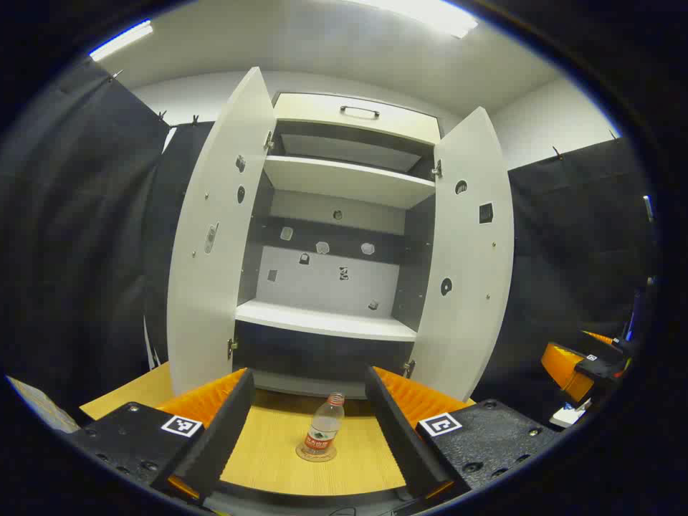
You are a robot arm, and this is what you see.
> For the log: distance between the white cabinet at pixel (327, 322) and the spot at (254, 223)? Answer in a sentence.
The 3D distance between the white cabinet at pixel (327, 322) and the spot at (254, 223) comes to 36.6 cm.
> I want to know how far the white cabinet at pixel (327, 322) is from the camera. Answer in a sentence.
Along the camera's viewing axis, the white cabinet at pixel (327, 322) is 58.0 cm out.
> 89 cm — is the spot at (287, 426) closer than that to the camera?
yes
